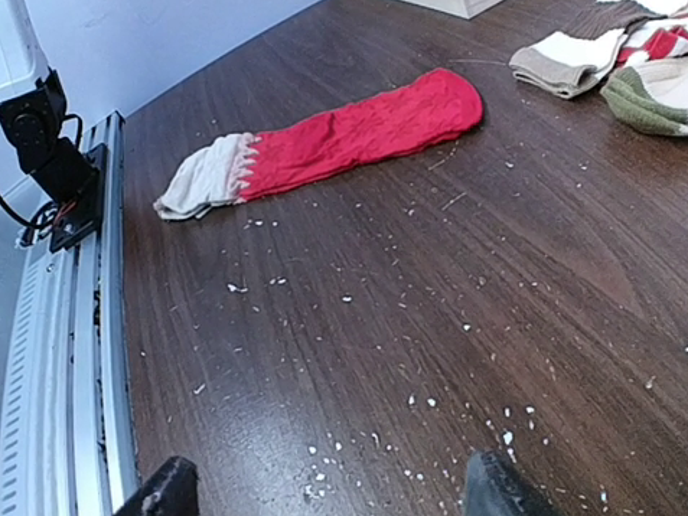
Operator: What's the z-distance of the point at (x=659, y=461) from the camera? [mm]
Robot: 157 millimeters or so.
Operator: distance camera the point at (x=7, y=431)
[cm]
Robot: I'd estimate 30.6 centimeters.
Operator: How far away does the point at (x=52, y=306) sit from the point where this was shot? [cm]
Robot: Depth: 39.0 centimeters.
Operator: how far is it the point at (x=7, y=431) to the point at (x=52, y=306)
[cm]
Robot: Looks like 12.7 centimeters.
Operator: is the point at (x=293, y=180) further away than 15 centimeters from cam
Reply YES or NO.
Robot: YES
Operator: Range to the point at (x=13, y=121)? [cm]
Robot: Maybe 40.0 centimeters.
